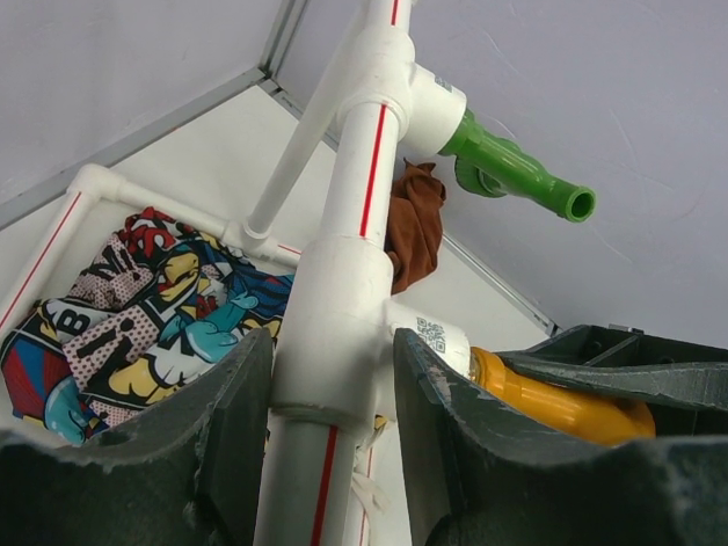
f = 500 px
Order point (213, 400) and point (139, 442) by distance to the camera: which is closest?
point (139, 442)
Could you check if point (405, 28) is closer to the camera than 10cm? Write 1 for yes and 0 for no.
0
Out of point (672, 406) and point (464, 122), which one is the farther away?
point (464, 122)
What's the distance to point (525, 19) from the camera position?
63.1cm
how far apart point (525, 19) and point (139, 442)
69.8cm
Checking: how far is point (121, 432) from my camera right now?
7.5cm
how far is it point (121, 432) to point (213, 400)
1.8cm
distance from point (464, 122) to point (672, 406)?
15.6cm
